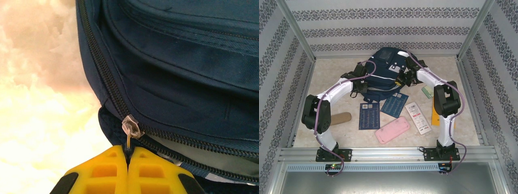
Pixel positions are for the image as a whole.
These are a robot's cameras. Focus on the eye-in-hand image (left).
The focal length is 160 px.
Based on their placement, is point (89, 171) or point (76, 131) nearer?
point (89, 171)

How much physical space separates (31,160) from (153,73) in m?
0.176

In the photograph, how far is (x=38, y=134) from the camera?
18.7 centimetres

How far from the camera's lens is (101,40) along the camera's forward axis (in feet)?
0.426

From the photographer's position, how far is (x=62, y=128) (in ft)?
0.609

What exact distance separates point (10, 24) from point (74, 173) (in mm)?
206

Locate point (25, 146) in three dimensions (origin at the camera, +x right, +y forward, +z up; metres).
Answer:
(-0.121, 0.188, -0.058)

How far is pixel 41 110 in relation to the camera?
0.187 m

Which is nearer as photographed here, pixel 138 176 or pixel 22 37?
pixel 138 176

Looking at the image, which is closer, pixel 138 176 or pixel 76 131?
pixel 138 176

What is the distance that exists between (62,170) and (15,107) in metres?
0.094

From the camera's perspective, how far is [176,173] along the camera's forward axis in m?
0.063

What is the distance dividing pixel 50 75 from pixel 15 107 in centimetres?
5.7

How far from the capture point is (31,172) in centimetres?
18.9

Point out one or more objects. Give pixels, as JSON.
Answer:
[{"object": "clear zipper slider", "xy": [132, 127]}]

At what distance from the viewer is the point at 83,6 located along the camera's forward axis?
0.137 metres

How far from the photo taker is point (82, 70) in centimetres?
18.2

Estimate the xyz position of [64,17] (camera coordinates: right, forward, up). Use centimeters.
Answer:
(-7.2, 18.1, 9.3)
